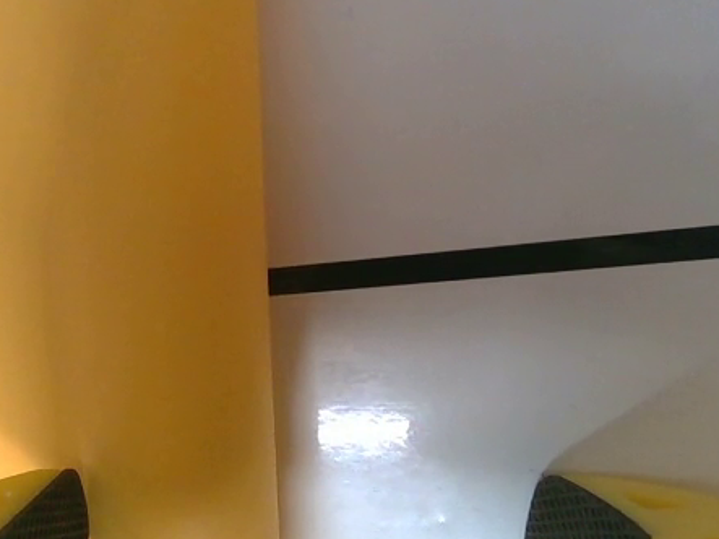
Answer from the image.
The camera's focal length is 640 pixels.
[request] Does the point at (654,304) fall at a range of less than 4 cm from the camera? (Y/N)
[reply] N.
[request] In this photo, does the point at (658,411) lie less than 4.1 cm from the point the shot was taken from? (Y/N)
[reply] N.
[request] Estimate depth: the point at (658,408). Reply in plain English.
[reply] The point at (658,408) sits 8.5 cm from the camera.
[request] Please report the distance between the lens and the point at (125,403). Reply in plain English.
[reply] The point at (125,403) appears at a camera distance of 8.0 cm.
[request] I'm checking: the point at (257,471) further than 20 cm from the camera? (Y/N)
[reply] N.
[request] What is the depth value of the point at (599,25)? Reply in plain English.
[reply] The camera sees the point at (599,25) at a depth of 7.2 cm.
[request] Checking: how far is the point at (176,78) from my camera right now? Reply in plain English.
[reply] The z-distance from the camera to the point at (176,78) is 6.7 cm.
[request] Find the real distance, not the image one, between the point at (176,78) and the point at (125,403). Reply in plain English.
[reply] The real-world distance between the point at (176,78) and the point at (125,403) is approximately 4.1 cm.
